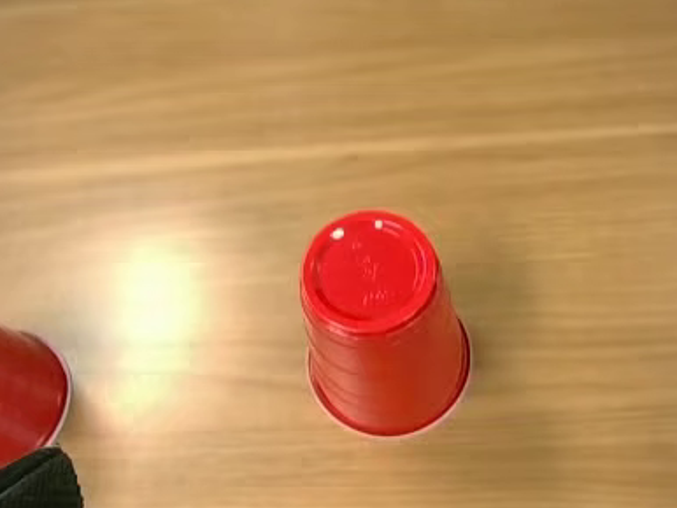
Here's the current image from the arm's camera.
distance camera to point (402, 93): 49 cm
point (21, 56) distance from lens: 57 cm
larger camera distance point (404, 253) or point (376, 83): Point (376, 83)
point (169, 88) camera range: 53 cm
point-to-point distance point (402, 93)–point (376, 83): 2 cm
